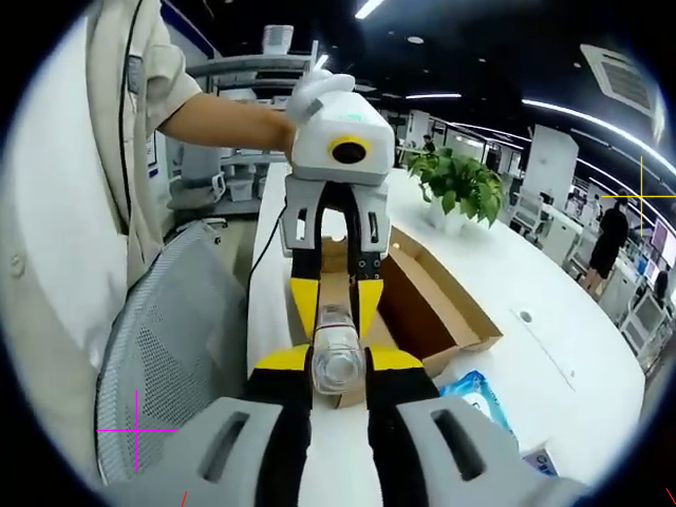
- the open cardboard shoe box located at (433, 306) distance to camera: 29 cm
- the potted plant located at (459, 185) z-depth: 61 cm
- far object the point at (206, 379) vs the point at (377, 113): the point at (206, 379)
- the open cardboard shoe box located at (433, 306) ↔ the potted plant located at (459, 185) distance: 50 cm
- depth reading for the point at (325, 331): 13 cm
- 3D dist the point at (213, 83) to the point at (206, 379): 397 cm
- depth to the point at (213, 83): 237 cm
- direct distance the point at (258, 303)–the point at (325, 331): 29 cm
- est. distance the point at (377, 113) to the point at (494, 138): 681 cm
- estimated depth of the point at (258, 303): 38 cm
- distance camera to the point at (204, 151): 172 cm
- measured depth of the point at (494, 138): 448 cm
